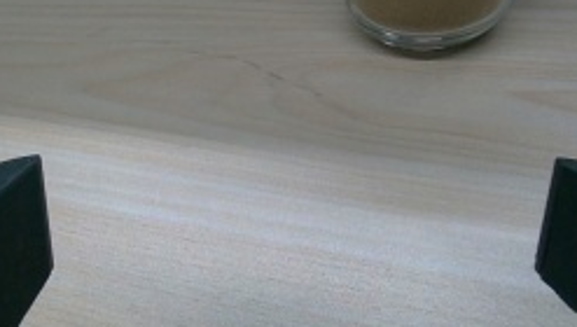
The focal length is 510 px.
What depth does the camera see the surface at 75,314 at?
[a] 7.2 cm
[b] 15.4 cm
[b]
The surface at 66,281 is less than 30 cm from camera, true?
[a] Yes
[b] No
[a]
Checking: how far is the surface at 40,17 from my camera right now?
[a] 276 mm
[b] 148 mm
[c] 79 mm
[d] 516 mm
[a]
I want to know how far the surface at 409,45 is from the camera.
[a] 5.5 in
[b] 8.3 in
[b]
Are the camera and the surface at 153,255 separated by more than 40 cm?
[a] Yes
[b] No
[b]
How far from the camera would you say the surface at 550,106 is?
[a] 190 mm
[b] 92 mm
[a]
